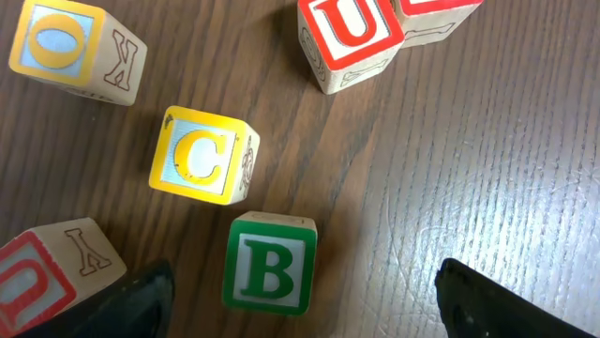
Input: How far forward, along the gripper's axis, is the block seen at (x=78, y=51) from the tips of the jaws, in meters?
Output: About 0.045 m along the axis.
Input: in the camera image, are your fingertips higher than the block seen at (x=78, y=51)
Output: No.
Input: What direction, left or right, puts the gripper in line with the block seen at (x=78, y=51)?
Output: Left, no doubt.
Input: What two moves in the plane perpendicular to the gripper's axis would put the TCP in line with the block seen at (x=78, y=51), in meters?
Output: Move 0.080 m left and 0.063 m up.
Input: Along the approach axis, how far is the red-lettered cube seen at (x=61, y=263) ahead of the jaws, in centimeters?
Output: Roughly 1.0 cm ahead of the tips.
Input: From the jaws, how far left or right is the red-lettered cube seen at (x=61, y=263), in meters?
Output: Estimate: 0.084 m left.
